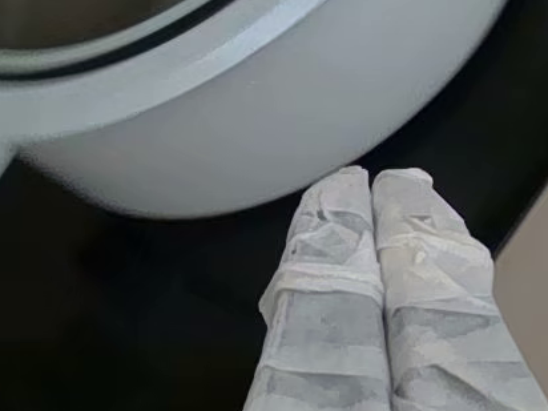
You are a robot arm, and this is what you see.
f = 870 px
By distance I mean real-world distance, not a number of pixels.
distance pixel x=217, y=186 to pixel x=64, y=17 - 19 cm
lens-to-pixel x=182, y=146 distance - 37 cm
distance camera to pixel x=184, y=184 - 40 cm
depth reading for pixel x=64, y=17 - 52 cm
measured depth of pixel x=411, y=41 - 36 cm
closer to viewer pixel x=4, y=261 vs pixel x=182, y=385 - pixel x=182, y=385
